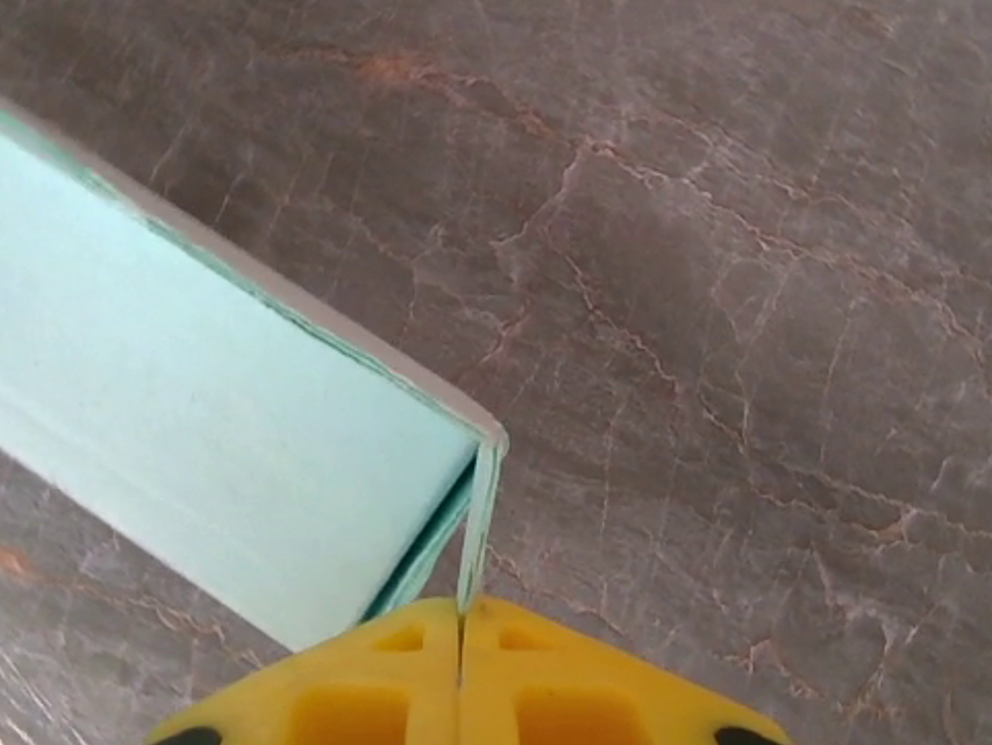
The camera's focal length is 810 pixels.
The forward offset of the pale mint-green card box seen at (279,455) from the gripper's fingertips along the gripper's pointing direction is 2 cm.
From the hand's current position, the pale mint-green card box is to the left.
